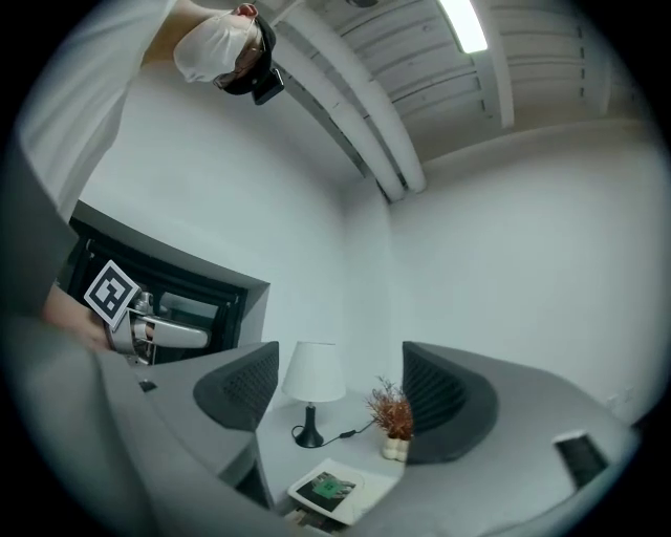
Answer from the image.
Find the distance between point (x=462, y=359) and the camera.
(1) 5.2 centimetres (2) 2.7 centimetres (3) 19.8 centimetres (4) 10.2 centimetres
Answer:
(1) 5.2 centimetres
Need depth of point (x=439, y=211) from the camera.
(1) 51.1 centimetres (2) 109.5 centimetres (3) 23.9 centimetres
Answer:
(2) 109.5 centimetres
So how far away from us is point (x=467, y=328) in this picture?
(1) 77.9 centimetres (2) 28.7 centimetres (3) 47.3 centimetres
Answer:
(1) 77.9 centimetres
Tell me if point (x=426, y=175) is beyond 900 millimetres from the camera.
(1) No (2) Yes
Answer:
(2) Yes
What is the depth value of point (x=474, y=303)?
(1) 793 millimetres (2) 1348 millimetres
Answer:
(1) 793 millimetres
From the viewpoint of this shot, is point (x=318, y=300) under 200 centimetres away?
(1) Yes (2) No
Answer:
(1) Yes
